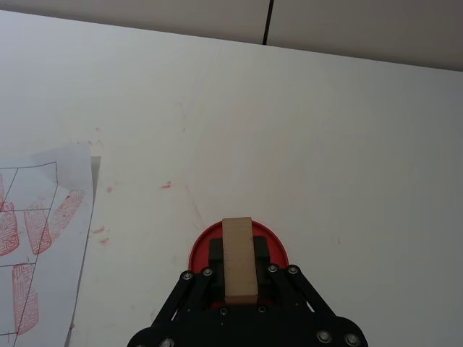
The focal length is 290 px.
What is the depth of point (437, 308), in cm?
18.7
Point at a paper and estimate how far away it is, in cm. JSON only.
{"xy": [45, 187], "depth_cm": 21.4}
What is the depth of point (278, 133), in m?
0.264
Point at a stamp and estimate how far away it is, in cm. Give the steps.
Pixel: (24, 296)
Edge pixels: (23, 264), (27, 331)
Size in pixels = √((27 - 23)² + (331 - 264)²) = 67 px
Actual size ≈ 4.1 cm
Distance from the camera = focal length × actual size / size in pixels = 290 × 4.1 / 67 = 17.7 cm
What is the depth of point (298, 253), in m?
0.201
